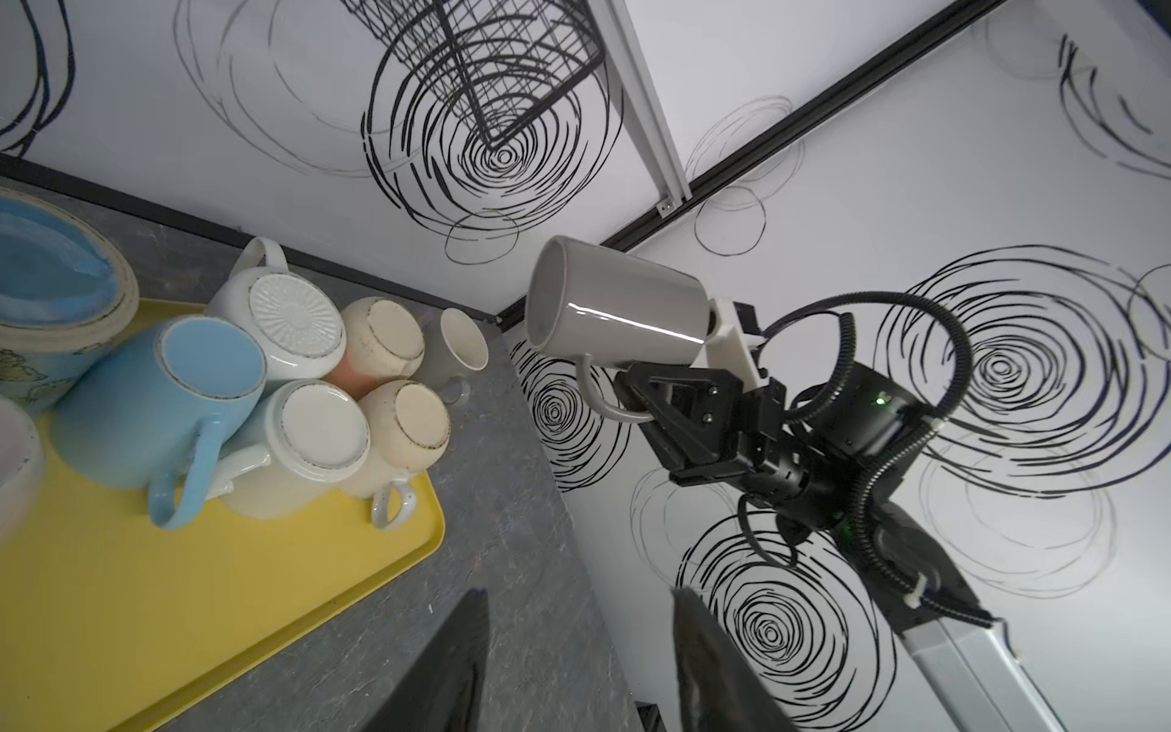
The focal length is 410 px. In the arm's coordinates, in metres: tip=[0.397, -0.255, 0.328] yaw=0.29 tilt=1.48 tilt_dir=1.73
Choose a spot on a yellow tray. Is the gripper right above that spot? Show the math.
Yellow tray: at (140, 613)
Going straight down, the gripper lands: below the image
Offset right in the image: about -0.021 m
Offset up in the image: about 0.081 m
Image right, in the arm's axes = (cos(yaw), sin(yaw)) = (cos(0.29), sin(0.29)) = (0.958, 0.286)
Image up, in the arm's axes = (-sin(yaw), cos(yaw)) = (-0.286, 0.958)
Move = offset right * image right + offset up * image up = -0.021 * (0.958, 0.286) + 0.081 * (-0.286, 0.958) = (-0.043, 0.072) m
New position = tip + move = (0.397, -0.255) + (-0.043, 0.072) = (0.354, -0.183) m
Length of the move = sqrt((-0.043)^2 + 0.072^2) = 0.084 m
Lined up (within 0.02 m)? 0.084 >= 0.02, so no
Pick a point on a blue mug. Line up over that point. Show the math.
Blue mug: at (148, 415)
Going straight down, the gripper lands: below the image
Offset right in the image: about -0.093 m
Offset up in the image: about 0.136 m
Image right, in the arm's axes = (cos(yaw), sin(yaw)) = (cos(0.29), sin(0.29)) = (0.958, 0.286)
Image up, in the arm's axes = (-sin(yaw), cos(yaw)) = (-0.286, 0.958)
Move = offset right * image right + offset up * image up = -0.093 * (0.958, 0.286) + 0.136 * (-0.286, 0.958) = (-0.128, 0.104) m
New position = tip + move = (0.397, -0.255) + (-0.128, 0.104) = (0.269, -0.151) m
Length of the move = sqrt((-0.128)^2 + 0.104^2) = 0.165 m
Lined up to begin with (within 0.02 m)? 0.165 >= 0.02, so no
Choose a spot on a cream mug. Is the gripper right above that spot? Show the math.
Cream mug: at (404, 410)
Going straight down, the gripper lands: below the image
Offset right in the image: about 0.033 m
Offset up in the image: about 0.246 m
Image right, in the arm's axes = (cos(yaw), sin(yaw)) = (cos(0.29), sin(0.29)) = (0.958, 0.286)
Image up, in the arm's axes = (-sin(yaw), cos(yaw)) = (-0.286, 0.958)
Move = offset right * image right + offset up * image up = 0.033 * (0.958, 0.286) + 0.246 * (-0.286, 0.958) = (-0.039, 0.245) m
New position = tip + move = (0.397, -0.255) + (-0.039, 0.245) = (0.358, -0.010) m
Length of the move = sqrt((-0.039)^2 + 0.245^2) = 0.248 m
Lined up (within 0.02 m)? 0.248 >= 0.02, so no
